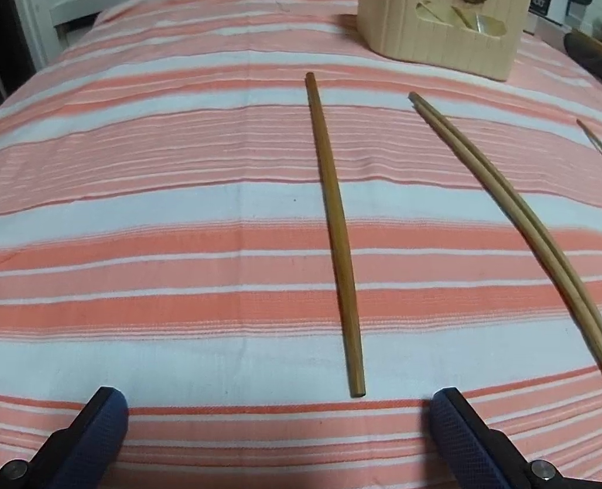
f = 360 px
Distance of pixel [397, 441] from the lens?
9.7cm
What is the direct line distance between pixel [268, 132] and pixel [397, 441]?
17.2cm
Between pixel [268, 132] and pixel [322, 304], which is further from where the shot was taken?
pixel [268, 132]
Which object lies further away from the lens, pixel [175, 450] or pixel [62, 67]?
pixel [62, 67]
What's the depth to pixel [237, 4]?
45.8cm
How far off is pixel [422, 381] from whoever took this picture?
11.1cm
